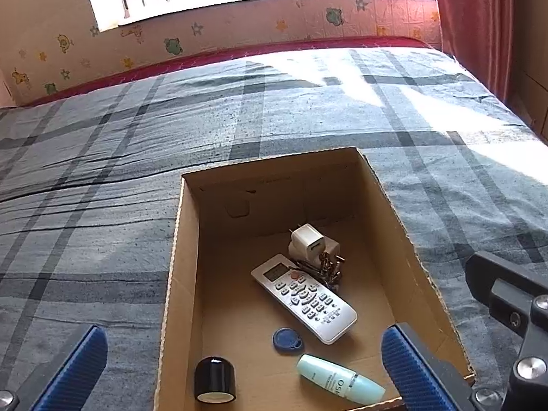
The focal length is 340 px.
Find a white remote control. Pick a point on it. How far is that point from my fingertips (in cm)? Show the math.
Where the fingertips would meet: pixel (240, 318), depth ~ 13.1 cm
White remote control: pixel (321, 310), depth ~ 32.9 cm
Ahead = object depth - fingertip depth = 32.9 - 13.1 = 19.8 cm
Right of the fingertips ~ 8.2 cm
Down from the fingertips ~ 4.6 cm
Straight-line distance = sqrt(ahead**2 + right**2 + down**2) = sqrt(19.8**2 + 8.2**2 + 4.6**2) = 21.9 cm
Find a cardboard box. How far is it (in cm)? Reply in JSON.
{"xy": [240, 214], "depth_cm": 43.7}
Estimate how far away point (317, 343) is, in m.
0.328
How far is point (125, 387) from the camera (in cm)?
31.9
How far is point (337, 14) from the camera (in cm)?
113.9
